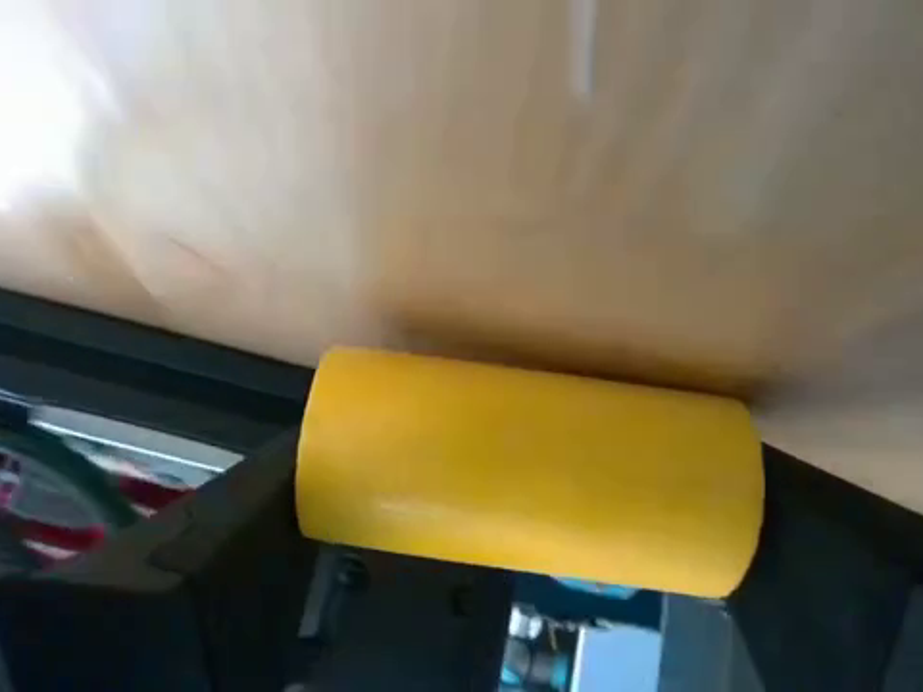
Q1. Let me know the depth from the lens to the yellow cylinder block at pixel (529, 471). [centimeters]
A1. I'd estimate 7.6 centimeters.

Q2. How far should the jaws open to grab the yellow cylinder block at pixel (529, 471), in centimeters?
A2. Around 2.6 centimeters across.

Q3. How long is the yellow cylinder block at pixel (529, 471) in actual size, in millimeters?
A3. Estimated 58 millimeters.

